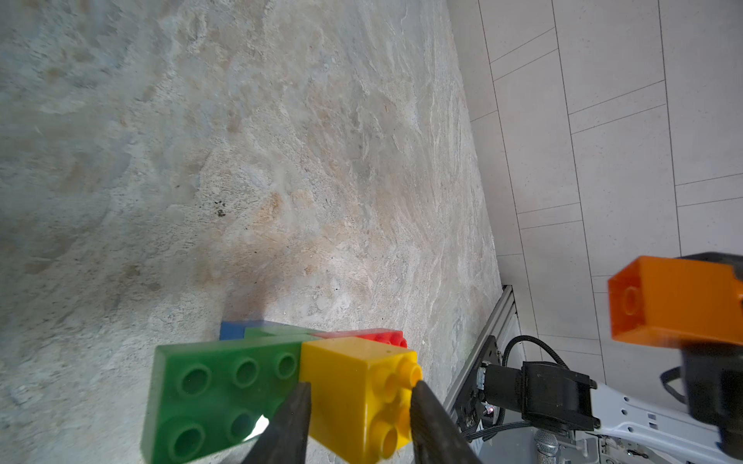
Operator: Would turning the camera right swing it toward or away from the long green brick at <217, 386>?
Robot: Away from
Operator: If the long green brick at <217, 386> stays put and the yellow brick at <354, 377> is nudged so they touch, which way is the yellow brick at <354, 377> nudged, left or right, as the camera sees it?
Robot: Left
